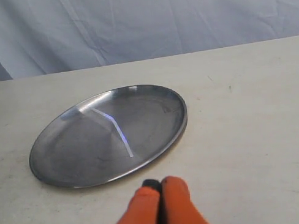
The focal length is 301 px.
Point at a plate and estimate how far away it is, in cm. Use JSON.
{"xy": [72, 161], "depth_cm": 45.8}
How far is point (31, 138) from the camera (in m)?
0.56
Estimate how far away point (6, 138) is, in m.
0.58
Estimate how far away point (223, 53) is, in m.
0.62
